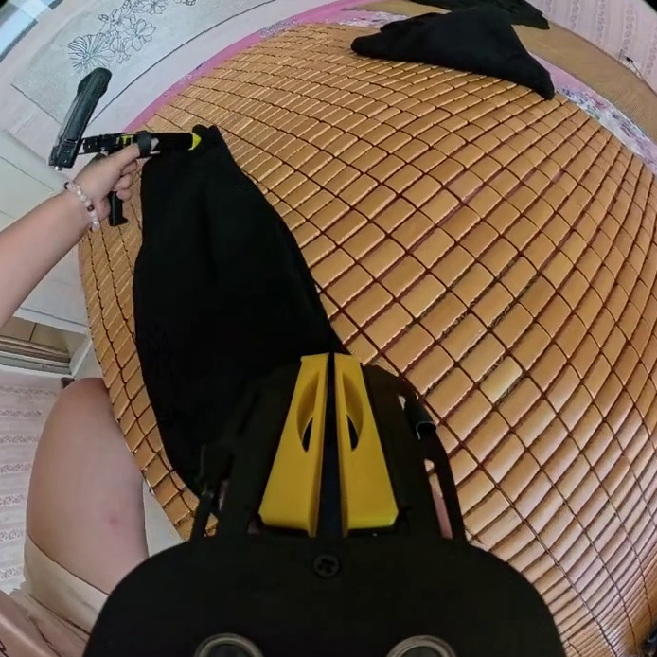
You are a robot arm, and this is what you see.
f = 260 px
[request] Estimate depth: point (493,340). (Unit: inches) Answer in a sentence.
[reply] Relative to the camera, point (493,340) sits at a depth of 7.4 in.
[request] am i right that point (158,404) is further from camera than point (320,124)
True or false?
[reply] False
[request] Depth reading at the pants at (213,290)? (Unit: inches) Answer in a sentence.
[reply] In this image, the depth of the pants at (213,290) is roughly 9.6 in.
